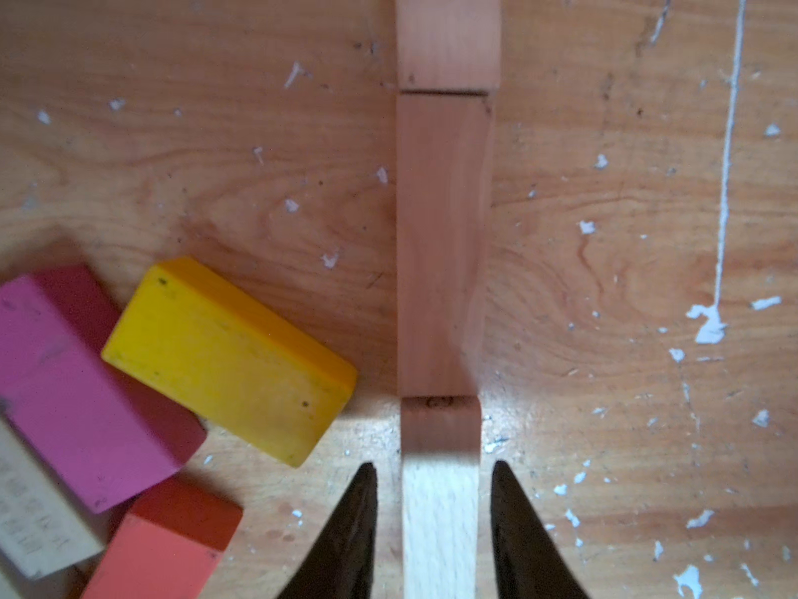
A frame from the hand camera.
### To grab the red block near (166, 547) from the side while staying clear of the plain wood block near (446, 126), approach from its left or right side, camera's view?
left

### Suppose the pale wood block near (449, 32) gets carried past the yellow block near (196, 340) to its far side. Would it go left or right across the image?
left

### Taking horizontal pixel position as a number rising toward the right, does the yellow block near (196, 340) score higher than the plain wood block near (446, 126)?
no

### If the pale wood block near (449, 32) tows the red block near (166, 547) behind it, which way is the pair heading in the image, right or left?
right

